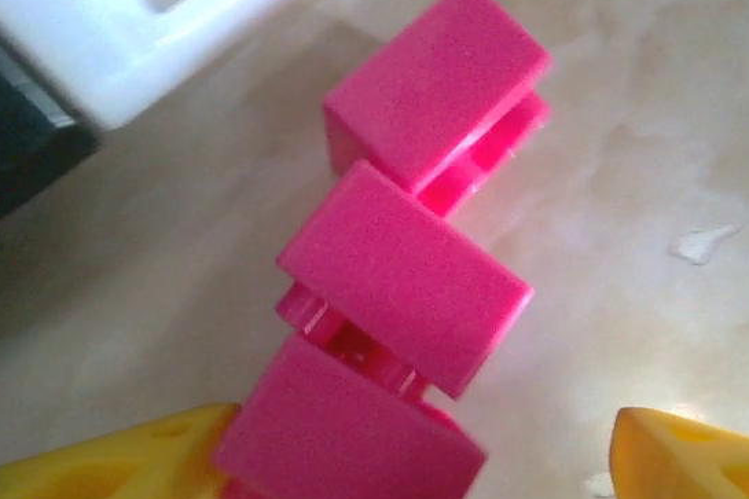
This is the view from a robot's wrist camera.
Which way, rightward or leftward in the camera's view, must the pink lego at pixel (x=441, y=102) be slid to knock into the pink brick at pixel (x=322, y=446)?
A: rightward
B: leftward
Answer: B
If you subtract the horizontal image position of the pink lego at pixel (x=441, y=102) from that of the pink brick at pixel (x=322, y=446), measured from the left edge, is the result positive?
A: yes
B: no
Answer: B
